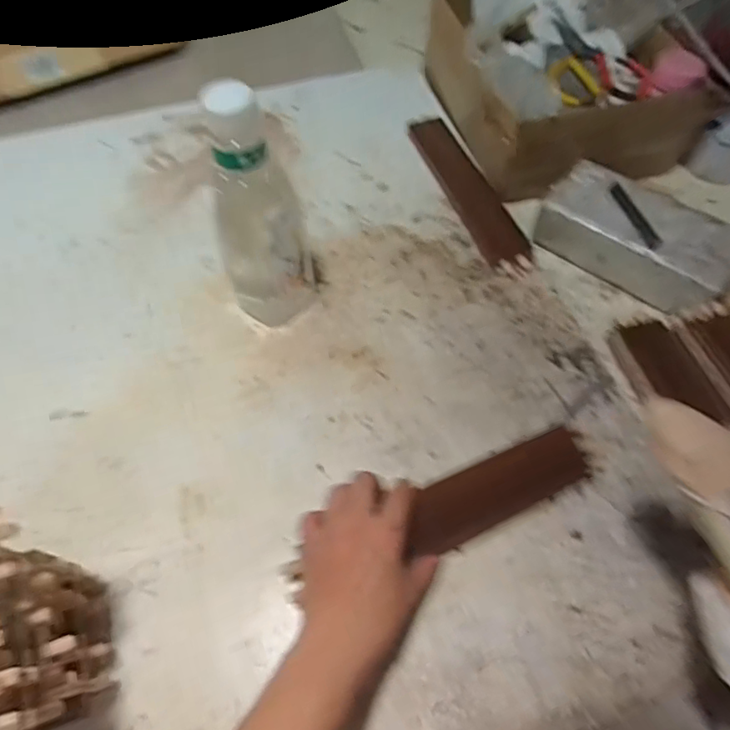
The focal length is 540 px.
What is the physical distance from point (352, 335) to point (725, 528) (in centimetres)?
36.2

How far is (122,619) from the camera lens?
43.1cm

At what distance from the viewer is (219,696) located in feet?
1.33

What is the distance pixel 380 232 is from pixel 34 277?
16.01 inches

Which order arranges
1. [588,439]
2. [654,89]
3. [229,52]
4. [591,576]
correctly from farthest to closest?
[229,52], [654,89], [588,439], [591,576]

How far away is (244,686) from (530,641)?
0.710ft

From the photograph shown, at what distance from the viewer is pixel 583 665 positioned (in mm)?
417

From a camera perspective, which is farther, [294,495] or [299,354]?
[299,354]

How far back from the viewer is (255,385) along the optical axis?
0.53 metres

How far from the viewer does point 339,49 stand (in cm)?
85.1

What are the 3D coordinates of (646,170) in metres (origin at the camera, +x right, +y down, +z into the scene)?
(0.365, -0.252, 0.697)

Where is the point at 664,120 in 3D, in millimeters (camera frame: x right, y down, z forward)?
(355, -290, 636)

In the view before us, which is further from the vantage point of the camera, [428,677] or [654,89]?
[654,89]

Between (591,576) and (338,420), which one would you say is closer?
(591,576)

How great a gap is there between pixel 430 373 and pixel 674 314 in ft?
0.84

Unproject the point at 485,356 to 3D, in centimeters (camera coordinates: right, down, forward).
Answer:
(12.3, -0.9, 55.4)

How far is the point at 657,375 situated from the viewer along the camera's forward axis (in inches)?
20.35

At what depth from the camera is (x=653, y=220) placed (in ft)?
1.91

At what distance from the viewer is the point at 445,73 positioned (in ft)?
2.42

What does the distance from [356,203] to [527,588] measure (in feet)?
1.54

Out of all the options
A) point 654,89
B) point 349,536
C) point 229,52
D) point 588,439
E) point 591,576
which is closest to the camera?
point 349,536

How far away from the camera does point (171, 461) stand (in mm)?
499

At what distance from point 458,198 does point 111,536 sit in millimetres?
515
